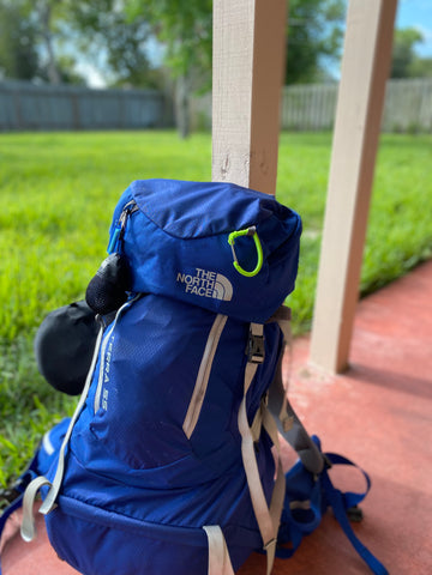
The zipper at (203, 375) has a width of 17 mm.
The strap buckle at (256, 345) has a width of 24 mm.
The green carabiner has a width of 42 mm.
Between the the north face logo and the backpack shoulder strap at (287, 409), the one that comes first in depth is the the north face logo.
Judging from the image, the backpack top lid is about 281 mm long.
